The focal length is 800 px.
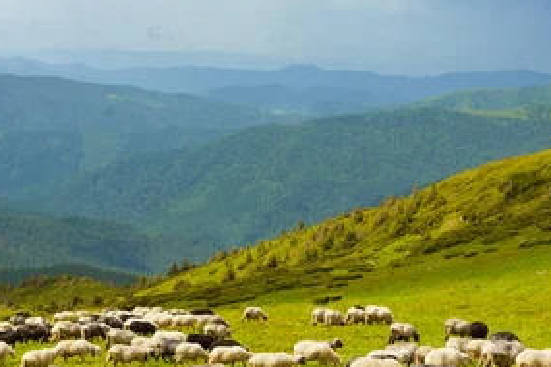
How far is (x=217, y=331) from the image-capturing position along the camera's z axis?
182 ft

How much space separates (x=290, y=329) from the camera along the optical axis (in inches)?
2346

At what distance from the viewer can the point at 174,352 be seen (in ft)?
149

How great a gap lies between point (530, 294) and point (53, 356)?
39.8 metres

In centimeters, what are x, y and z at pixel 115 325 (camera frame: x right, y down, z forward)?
(-1222, 1088, 6121)

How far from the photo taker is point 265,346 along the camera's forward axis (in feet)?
158

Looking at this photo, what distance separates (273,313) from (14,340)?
82.2 ft

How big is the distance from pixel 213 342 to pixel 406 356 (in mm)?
14583

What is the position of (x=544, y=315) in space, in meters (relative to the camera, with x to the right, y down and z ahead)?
(18.17, 8.98, 53.56)

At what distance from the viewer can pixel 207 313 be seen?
6918 centimetres

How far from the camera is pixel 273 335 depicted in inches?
2194

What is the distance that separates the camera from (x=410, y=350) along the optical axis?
3551 cm

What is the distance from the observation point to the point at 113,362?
45.5 meters

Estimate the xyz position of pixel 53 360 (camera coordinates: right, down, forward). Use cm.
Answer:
(-1284, 1026, 4644)

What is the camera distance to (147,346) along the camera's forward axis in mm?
45826

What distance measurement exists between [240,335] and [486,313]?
59.2ft

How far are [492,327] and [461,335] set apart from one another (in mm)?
4126
